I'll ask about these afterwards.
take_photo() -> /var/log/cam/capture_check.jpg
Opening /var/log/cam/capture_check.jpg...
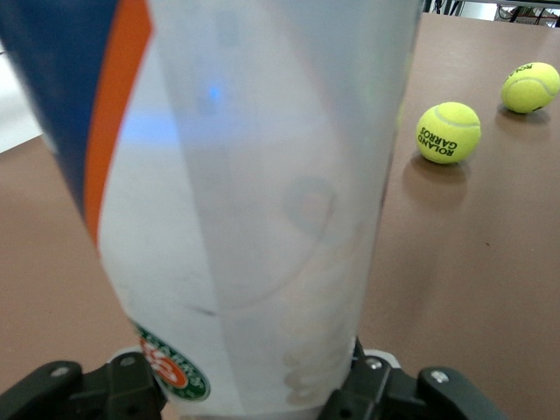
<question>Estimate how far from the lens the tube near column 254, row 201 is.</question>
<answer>Somewhere near 54 mm.</answer>
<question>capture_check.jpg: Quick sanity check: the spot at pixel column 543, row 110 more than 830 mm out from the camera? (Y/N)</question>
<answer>N</answer>
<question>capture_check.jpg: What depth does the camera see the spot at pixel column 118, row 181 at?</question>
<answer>The camera is 53 mm from the spot at pixel column 118, row 181.</answer>
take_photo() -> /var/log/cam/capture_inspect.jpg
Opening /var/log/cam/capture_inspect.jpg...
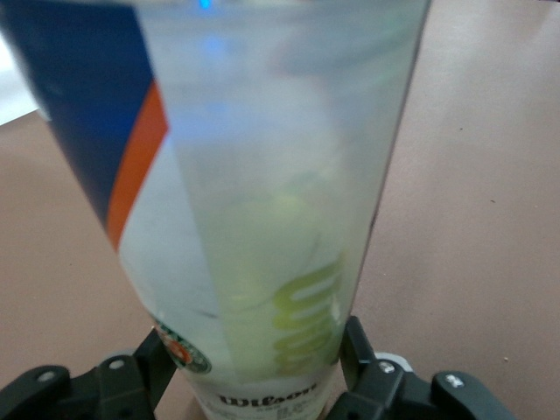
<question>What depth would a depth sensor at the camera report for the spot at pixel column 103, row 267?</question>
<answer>Roughly 260 mm.</answer>
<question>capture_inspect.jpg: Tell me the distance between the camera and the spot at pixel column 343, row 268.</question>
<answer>About 119 mm from the camera.</answer>
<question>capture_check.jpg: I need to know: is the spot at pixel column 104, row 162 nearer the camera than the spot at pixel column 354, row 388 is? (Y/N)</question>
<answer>Y</answer>
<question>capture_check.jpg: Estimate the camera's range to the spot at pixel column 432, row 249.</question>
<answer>Somewhere near 301 mm.</answer>
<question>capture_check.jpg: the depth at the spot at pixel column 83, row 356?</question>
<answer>Depth: 229 mm.</answer>
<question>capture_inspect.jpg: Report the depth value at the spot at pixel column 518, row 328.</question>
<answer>225 mm from the camera.</answer>
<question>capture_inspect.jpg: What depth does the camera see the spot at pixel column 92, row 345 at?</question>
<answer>It's about 216 mm away.</answer>
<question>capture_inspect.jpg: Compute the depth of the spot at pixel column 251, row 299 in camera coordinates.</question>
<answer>87 mm.</answer>
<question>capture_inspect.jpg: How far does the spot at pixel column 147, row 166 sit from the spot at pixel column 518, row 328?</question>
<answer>The distance is about 258 mm.</answer>
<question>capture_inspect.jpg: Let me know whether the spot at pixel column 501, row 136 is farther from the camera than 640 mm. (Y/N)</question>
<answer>N</answer>
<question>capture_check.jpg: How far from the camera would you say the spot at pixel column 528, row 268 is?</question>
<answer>285 mm.</answer>
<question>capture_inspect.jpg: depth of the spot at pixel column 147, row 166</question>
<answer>I'd estimate 64 mm.</answer>
